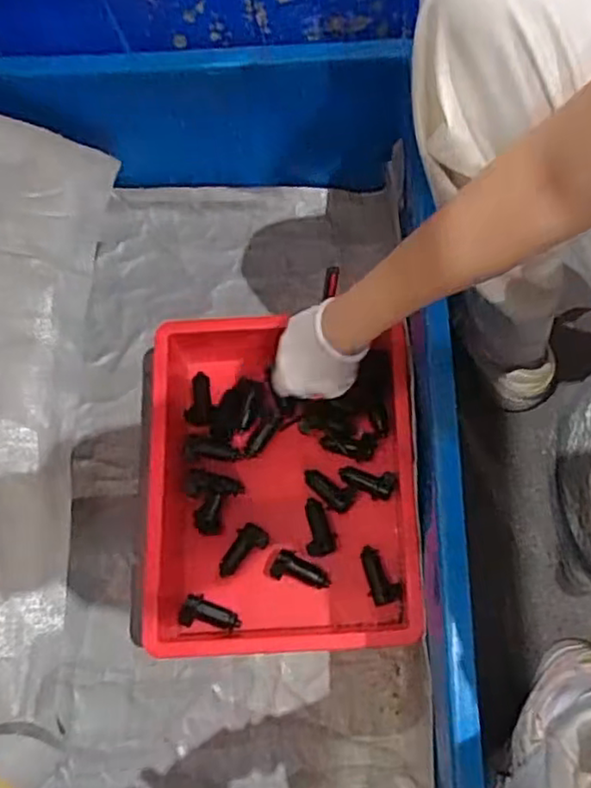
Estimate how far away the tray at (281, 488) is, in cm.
69.7
